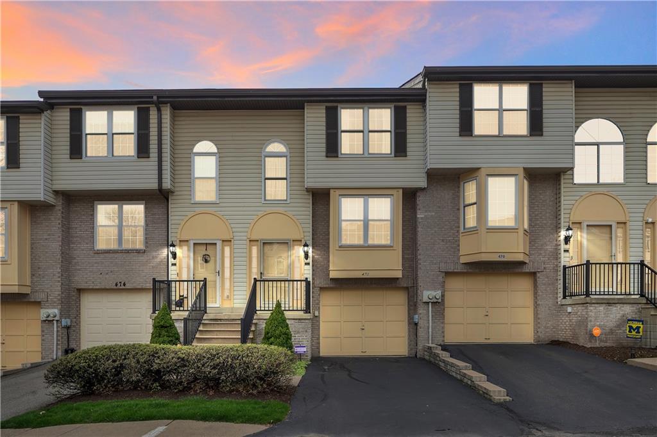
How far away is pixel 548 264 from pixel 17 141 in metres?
16.6

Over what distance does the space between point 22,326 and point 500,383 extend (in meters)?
14.3

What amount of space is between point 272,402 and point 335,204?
7427 millimetres

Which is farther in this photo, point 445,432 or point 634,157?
point 634,157

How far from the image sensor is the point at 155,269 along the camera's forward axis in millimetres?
17484

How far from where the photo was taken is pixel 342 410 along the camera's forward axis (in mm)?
10453

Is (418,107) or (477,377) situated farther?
(418,107)

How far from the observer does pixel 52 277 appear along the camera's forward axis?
56.0 ft

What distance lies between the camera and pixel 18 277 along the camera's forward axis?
651 inches

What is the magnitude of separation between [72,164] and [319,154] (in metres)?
7.58

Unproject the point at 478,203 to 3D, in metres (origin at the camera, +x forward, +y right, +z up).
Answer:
(16.30, 4.39, 0.44)

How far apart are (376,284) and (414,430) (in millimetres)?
8123

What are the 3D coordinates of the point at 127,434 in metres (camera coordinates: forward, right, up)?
(8.97, -3.24, -3.48)

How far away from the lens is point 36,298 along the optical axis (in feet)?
55.7

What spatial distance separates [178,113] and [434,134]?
806 centimetres

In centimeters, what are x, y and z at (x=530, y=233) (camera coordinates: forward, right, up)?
(1705, 619, -46)

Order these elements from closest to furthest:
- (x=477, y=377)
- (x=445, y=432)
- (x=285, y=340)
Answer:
1. (x=445, y=432)
2. (x=477, y=377)
3. (x=285, y=340)

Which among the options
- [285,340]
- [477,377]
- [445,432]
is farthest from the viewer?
[285,340]

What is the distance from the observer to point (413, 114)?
17.1 meters

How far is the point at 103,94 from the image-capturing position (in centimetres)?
1691

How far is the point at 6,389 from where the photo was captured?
527 inches

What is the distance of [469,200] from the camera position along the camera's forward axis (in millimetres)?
16812

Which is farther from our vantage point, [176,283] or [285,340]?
[176,283]
